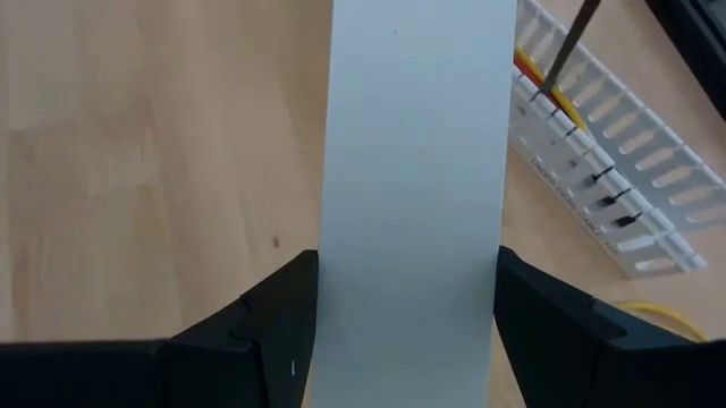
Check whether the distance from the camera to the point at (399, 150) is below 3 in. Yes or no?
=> No.
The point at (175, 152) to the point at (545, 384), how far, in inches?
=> 9.4
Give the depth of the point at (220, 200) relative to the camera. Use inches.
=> 9.0
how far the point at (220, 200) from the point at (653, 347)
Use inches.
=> 8.7
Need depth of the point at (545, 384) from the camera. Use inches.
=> 3.0
